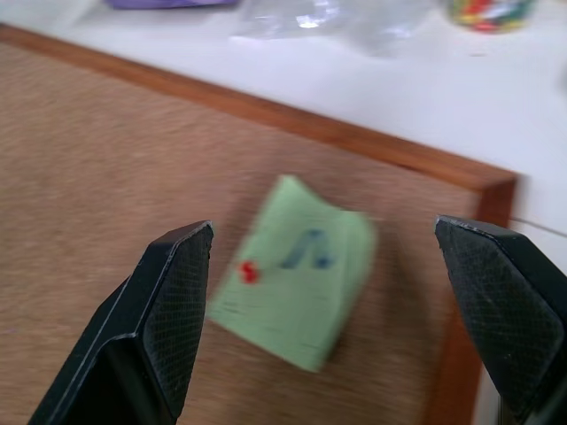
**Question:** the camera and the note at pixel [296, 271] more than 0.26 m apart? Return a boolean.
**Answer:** False

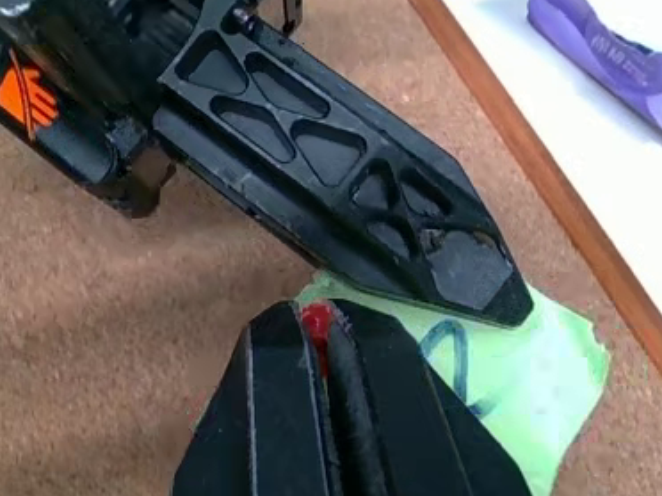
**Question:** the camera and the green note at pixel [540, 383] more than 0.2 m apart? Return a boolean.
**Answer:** False

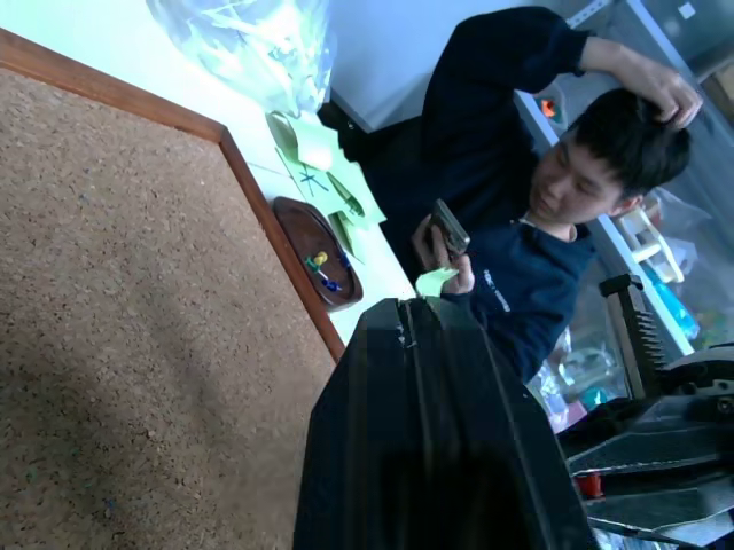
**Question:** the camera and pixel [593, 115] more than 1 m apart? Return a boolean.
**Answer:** False

